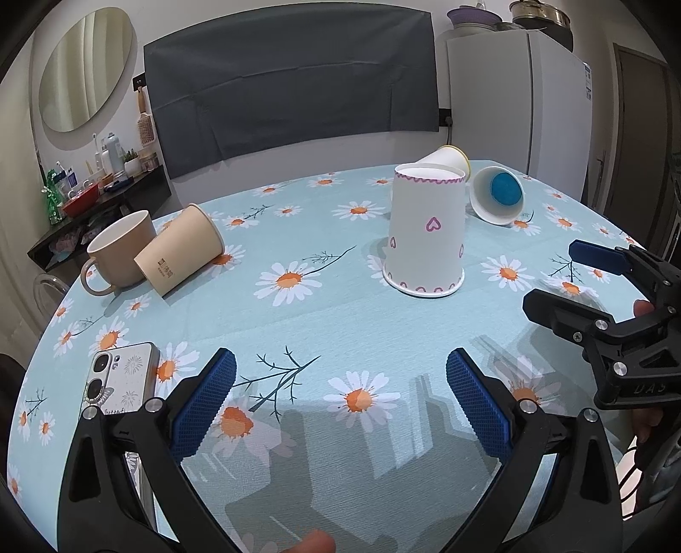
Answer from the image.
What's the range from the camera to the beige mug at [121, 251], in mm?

216 millimeters

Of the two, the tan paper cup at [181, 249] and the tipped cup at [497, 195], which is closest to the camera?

The tan paper cup

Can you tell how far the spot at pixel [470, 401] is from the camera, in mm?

82 millimeters

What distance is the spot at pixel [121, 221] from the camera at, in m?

0.262 meters

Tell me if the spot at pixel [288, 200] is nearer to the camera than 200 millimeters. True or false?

False

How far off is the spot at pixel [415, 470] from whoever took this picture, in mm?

101 millimeters

